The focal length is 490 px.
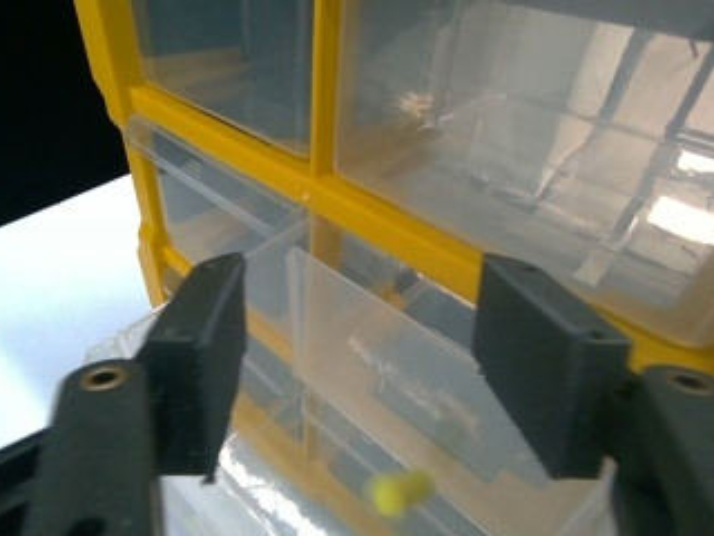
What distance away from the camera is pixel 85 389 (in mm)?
64

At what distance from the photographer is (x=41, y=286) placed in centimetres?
40.7

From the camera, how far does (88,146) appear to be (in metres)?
0.669

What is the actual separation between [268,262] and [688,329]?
0.398 ft

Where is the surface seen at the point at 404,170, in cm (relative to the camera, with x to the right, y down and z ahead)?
(1.4, -2.9, 14.7)

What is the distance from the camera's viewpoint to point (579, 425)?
78mm

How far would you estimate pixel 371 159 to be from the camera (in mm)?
151

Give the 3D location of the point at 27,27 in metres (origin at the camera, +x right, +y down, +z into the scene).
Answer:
(-0.406, -0.296, 0.561)

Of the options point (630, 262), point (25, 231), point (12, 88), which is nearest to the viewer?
point (630, 262)

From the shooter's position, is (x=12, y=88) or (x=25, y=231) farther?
(x=12, y=88)

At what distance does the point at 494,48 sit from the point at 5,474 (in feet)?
0.424

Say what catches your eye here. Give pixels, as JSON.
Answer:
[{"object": "clear drawer", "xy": [382, 358]}]

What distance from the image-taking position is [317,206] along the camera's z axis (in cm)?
16.5

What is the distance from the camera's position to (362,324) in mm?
169

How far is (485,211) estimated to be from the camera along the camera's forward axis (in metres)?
0.138

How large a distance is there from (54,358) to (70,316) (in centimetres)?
4.5

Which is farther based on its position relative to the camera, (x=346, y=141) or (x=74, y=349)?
(x=74, y=349)

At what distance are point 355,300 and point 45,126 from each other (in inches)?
25.33
